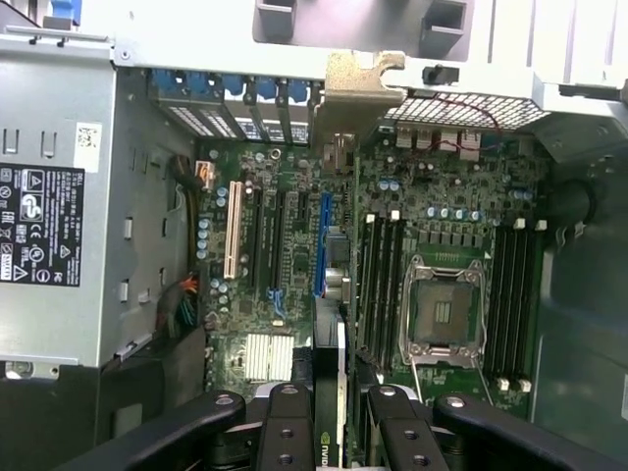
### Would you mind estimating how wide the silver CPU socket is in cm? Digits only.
7.7

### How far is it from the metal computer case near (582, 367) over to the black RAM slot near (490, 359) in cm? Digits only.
7.4

